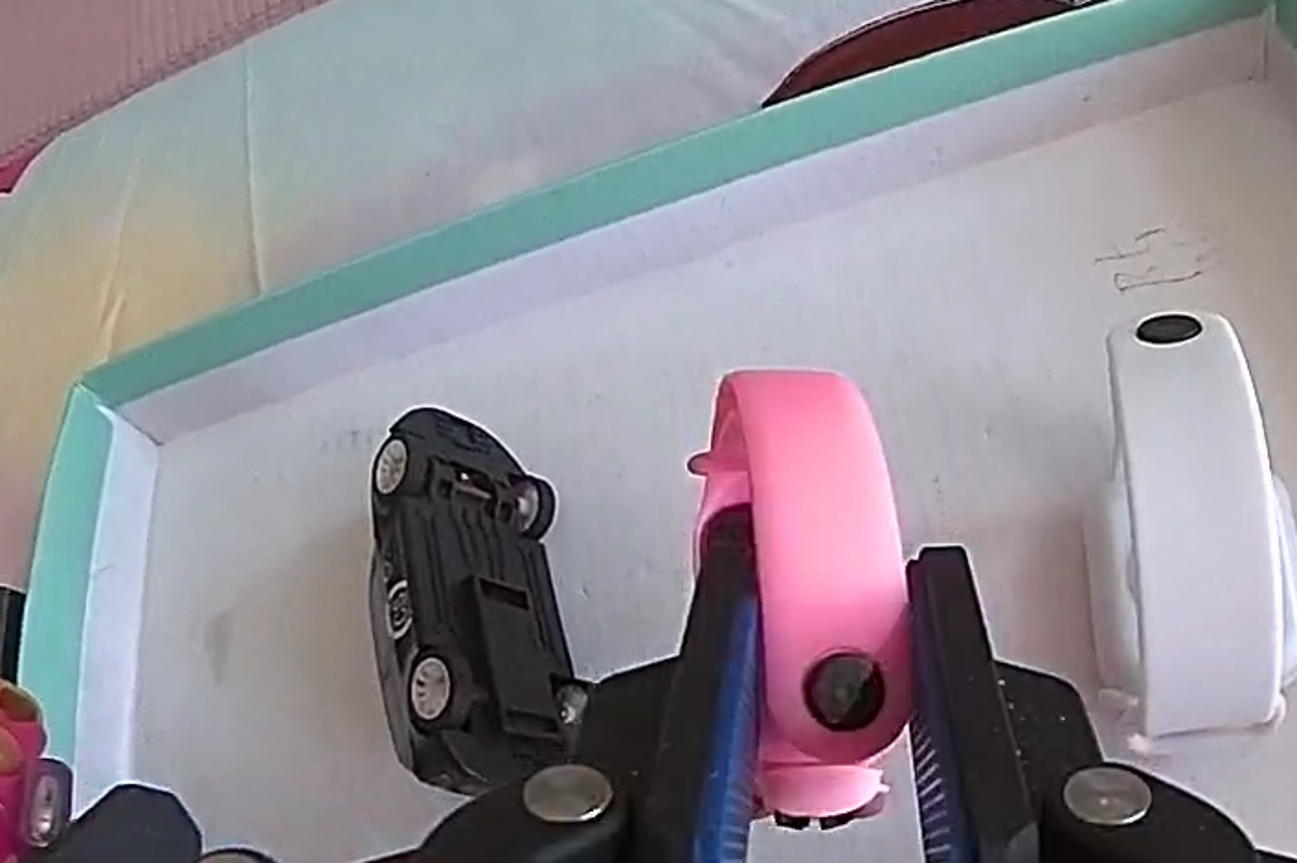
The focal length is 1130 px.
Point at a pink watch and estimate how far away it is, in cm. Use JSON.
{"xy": [794, 448], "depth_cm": 12.0}
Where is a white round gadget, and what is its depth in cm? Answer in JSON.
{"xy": [1191, 540], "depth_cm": 13.9}
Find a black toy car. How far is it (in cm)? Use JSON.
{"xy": [467, 632], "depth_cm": 17.0}
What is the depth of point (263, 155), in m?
0.312
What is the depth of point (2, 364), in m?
0.292
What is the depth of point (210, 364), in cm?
23.7
